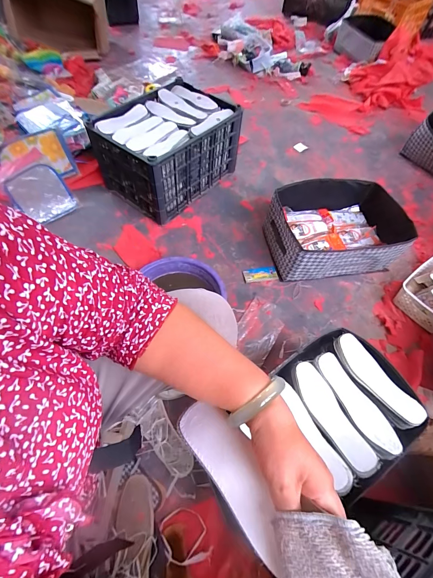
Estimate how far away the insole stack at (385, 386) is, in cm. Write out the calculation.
Opposite edges: (335, 339), (420, 425)
Physical size ≈ 28.3 cm
Size in the image = √((420 − 335)² + (425 − 339)²) = 121 px
Focal length ≈ 280 px
Distance from the camera = focal length × physical size ÷ size in the image = 280 × 28.3 ÷ 121 = 65.5 cm
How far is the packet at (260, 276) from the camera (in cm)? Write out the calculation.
Opposite edges: (243, 276), (277, 273)
Physical size ≈ 12.3 cm
Size in the image = √((277 − 243)² + (276 − 273)²) = 34 px
Distance from the camera = focal length × physical size ÷ size in the image = 280 × 12.3 ÷ 34 = 101.3 cm
